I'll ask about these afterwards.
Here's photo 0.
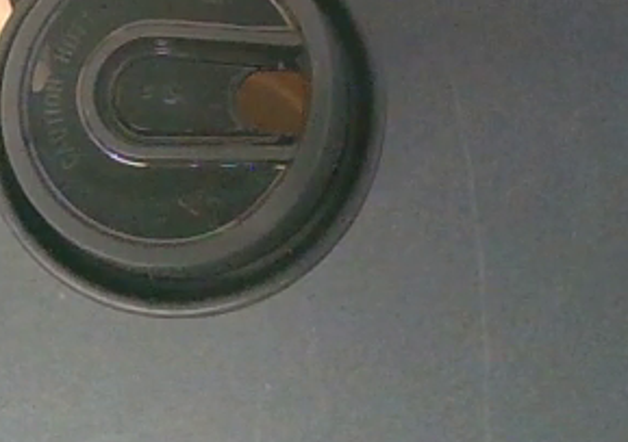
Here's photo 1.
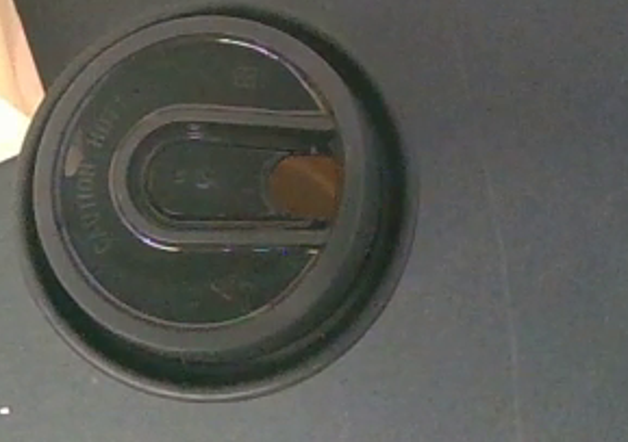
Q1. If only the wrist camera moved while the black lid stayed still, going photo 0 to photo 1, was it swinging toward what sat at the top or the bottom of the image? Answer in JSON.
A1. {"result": "the top"}

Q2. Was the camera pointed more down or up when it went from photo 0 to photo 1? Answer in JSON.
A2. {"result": "up"}

